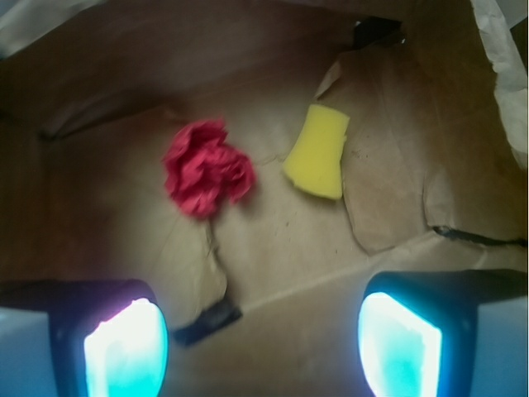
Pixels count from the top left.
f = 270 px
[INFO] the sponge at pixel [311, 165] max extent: 6cm.
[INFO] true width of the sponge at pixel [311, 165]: 3cm.
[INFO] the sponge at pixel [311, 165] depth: 18cm.
